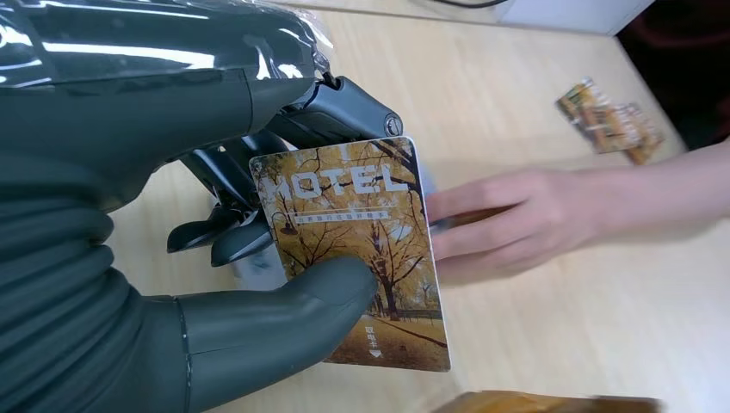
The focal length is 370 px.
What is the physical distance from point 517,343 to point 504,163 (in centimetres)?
14.2

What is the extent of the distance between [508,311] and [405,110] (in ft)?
0.529

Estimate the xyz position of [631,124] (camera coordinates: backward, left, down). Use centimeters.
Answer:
(-40.8, -29.5, -9.5)

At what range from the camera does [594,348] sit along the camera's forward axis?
264 mm

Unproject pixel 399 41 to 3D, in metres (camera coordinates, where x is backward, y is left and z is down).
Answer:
(-0.313, -0.029, -0.143)

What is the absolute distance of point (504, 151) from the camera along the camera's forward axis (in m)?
0.311

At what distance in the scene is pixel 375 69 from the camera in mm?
288

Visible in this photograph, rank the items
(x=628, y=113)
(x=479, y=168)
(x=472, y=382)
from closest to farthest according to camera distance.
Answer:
(x=472, y=382) → (x=479, y=168) → (x=628, y=113)

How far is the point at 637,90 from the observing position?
45.1 centimetres

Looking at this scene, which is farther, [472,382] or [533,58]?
[533,58]

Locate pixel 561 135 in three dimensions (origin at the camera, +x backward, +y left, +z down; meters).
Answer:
(-0.356, -0.189, -0.072)

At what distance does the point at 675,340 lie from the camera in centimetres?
30.9

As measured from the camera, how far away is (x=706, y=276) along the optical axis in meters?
0.372

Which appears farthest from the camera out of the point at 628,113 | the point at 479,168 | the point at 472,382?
the point at 628,113

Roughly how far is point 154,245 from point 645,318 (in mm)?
362

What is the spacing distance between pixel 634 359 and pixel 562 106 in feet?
0.786

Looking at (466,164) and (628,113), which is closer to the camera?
(466,164)

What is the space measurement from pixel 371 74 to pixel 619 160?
11.00 inches

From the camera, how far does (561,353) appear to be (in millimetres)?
249

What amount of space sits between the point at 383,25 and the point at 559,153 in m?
0.197

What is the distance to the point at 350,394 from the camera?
0.597ft

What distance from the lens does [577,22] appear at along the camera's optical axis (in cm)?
42.9

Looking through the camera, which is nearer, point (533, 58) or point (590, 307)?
point (590, 307)
